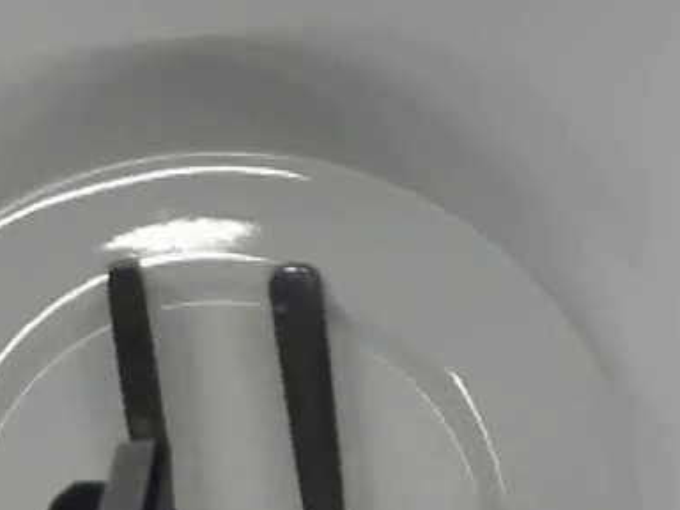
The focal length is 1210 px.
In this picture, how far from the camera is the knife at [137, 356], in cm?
Close to 35.9 centimeters.

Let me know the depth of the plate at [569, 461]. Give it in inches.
14.5 inches from the camera.

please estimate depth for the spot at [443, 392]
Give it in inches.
It's 14.7 inches away.

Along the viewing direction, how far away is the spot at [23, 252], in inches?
About 14.1 inches from the camera.

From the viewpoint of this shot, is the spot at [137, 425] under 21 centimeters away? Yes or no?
No.

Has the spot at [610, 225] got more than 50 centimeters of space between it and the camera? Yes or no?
No.

